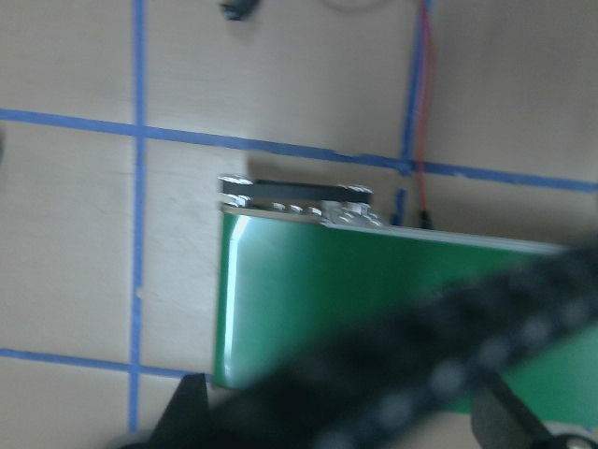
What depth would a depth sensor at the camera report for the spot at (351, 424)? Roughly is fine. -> 12 cm
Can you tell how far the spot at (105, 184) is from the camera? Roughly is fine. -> 40 cm
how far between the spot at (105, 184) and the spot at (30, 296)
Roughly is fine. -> 14 cm
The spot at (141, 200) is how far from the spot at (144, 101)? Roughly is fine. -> 9 cm
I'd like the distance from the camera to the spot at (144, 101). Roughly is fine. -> 38 cm
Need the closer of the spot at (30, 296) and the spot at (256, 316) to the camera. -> the spot at (256, 316)
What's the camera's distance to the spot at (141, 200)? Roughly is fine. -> 41 cm
